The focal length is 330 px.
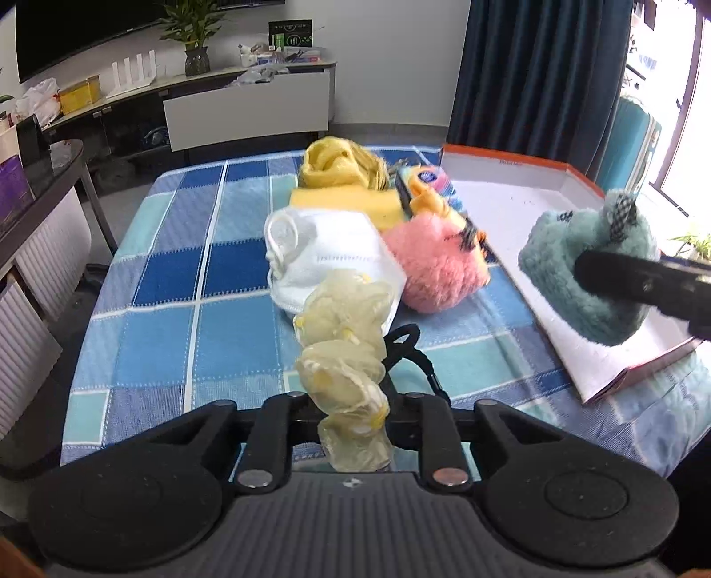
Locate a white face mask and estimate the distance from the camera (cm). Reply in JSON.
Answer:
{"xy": [329, 254], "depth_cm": 20.1}

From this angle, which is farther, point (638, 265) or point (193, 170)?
point (193, 170)

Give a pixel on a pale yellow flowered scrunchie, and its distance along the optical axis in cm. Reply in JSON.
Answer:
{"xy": [345, 351], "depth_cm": 11.1}

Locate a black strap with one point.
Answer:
(413, 351)

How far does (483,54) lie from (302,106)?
92.7 cm

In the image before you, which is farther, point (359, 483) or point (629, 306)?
point (629, 306)

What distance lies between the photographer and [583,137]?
2.655 ft

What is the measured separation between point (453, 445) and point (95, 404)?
0.218 metres

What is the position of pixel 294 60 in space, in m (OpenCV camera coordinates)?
(-0.237, -0.958, 1.039)

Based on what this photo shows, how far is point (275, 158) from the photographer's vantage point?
17.08 inches

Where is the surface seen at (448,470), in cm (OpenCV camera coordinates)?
(2.0, 3.5, 6.2)

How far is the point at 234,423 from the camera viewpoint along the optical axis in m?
0.088

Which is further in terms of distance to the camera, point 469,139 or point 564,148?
point 469,139

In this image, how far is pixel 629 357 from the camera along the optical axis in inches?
8.35

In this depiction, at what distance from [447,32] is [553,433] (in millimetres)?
1891

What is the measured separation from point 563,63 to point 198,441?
4.511 feet

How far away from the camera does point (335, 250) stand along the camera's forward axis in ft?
0.663

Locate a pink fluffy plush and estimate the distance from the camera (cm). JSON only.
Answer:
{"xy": [436, 267], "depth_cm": 19.7}

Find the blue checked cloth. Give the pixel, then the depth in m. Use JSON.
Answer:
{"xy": [178, 285], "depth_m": 0.244}

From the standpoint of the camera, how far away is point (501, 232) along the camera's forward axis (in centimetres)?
31.8

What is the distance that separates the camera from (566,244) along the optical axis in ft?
0.410

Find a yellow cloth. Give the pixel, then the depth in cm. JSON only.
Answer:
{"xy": [338, 165], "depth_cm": 29.7}

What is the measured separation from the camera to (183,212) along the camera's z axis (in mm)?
322
